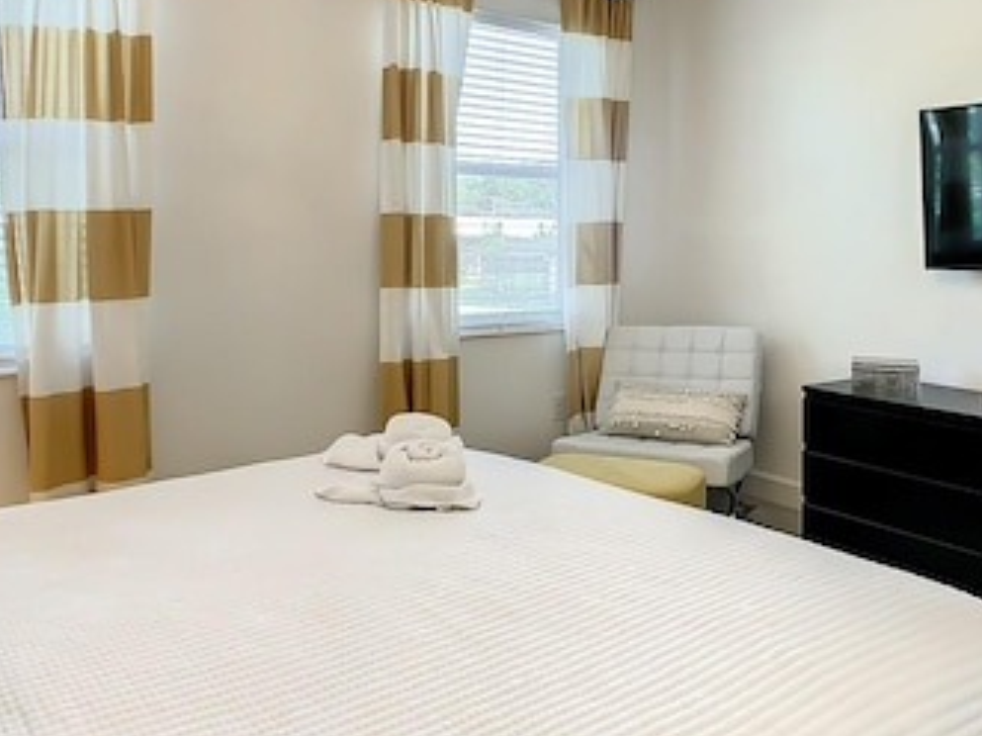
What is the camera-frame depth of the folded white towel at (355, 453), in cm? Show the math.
Edge pixels: (322, 454), (380, 457)
Actual size parallel to the image plane ≈ 15.7 cm
Size in the image = √((380 − 322)² + (457 − 454)²) = 58 px
Focal length ≈ 940 px
Distance from the camera = focal length × actual size / size in the image = 940 × 15.7 / 58 = 254.4 cm
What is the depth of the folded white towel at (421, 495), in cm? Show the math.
Edge pixels: (377, 498), (479, 497)
Actual size parallel to the image plane ≈ 23.7 cm
Size in the image = √((479 − 377)² + (498 − 497)²) = 102 px
Distance from the camera = focal length × actual size / size in the image = 940 × 23.7 / 102 = 218.4 cm
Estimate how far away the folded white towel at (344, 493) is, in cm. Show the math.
Edge pixels: (315, 492), (380, 494)
Actual size parallel to the image plane ≈ 15.7 cm
Size in the image = √((380 − 315)² + (494 − 492)²) = 65 px
Distance from the camera = focal length × actual size / size in the image = 940 × 15.7 / 65 = 227.0 cm
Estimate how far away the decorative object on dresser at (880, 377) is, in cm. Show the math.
Edge pixels: (850, 374), (918, 379)
Actual size parallel to the image plane ≈ 26.6 cm
Size in the image = √((918 − 850)² + (379 − 374)²) = 68 px
Distance from the camera = focal length × actual size / size in the image = 940 × 26.6 / 68 = 367.7 cm
